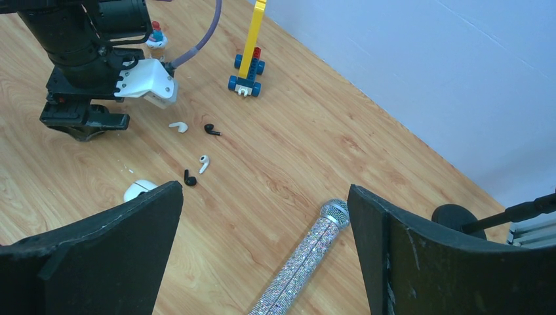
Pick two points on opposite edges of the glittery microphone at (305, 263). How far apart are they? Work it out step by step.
Physical span ~ 3.6 cm
Edge pixels: (292, 254), (314, 269)
Apparent span = sqrt((314 - 292)**2 + (269 - 254)**2) = 27 px
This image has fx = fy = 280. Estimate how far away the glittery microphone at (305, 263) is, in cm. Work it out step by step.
Depth = focal length * physical span / apparent span = 280 * 3.6 / 27 = 37.3 cm
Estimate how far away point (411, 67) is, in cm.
55.8
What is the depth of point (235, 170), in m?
0.477
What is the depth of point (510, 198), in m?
0.583
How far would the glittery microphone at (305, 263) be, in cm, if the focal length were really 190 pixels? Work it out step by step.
Depth = focal length * physical span / apparent span = 190 * 3.6 / 27 = 25.3 cm
